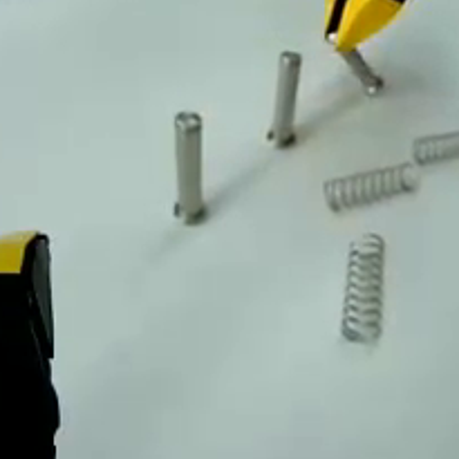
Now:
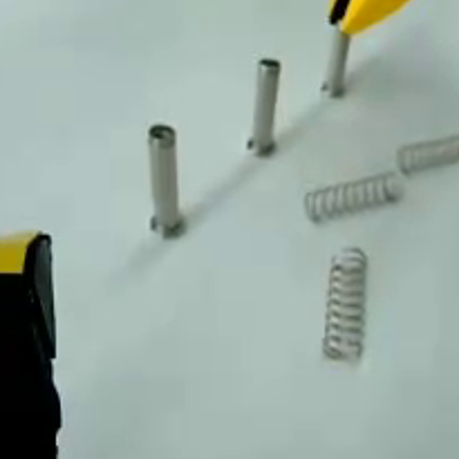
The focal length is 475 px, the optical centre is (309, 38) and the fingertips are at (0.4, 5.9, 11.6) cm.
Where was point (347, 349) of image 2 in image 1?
[365, 330]
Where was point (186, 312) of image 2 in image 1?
[207, 297]
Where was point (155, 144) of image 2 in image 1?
[181, 130]
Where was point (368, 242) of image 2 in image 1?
[385, 229]
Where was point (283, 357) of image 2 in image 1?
[299, 344]
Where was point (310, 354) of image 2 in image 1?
[327, 339]
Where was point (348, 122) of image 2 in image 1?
[364, 115]
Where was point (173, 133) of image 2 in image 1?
[199, 120]
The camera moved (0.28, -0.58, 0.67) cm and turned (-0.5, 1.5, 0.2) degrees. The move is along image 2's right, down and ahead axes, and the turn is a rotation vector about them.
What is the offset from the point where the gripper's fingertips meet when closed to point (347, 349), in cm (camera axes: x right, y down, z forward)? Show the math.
Match in image 1: (365, 330)
Lens distortion: too large to triangulate
Estimated depth ~ 16.3 cm
Right of the camera ~ 1.6 cm
Down from the camera ~ 12.7 cm
From the fingertips = (right, down, depth) - fingertips = (1.6, 12.7, 16.3) - (0.4, 5.9, 11.6) = (1.2, 6.8, 4.7) cm
Is that point where the fingertips would close? no
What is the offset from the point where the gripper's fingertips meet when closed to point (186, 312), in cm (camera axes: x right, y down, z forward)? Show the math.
Match in image 1: (207, 297)
Lens distortion: too large to triangulate
Estimated depth ~ 16.8 cm
Right of the camera ~ -5.1 cm
Down from the camera ~ 11.3 cm
From the fingertips = (right, down, depth) - fingertips = (-5.1, 11.3, 16.8) - (0.4, 5.9, 11.6) = (-5.5, 5.4, 5.2) cm
Is that point where the fingertips would close? no
